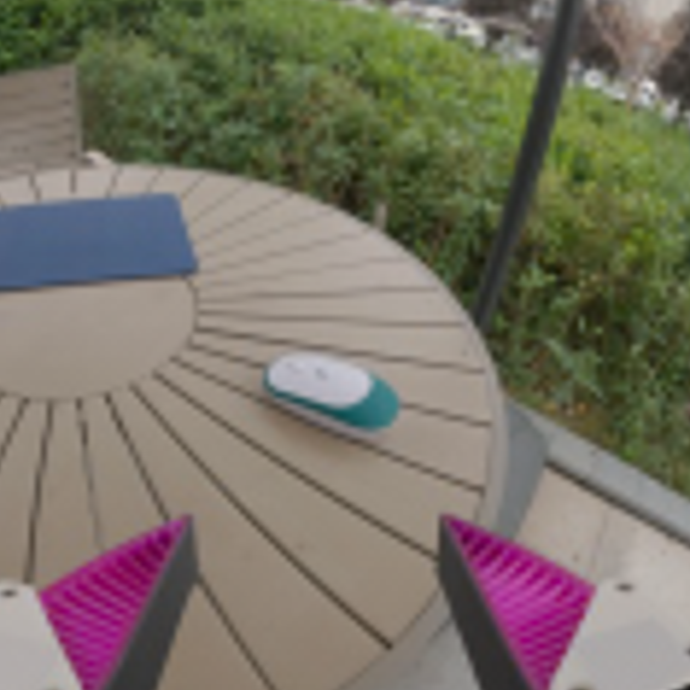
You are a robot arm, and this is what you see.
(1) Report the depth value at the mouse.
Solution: 37.1 cm.
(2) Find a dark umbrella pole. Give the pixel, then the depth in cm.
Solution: (552,61), 72.6 cm
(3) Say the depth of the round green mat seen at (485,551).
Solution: No round green mat visible.
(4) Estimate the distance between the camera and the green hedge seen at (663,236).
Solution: 136.6 cm.
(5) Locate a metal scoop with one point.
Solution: Can't see any metal scoop.
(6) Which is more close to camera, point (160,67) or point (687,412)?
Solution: Point (687,412).
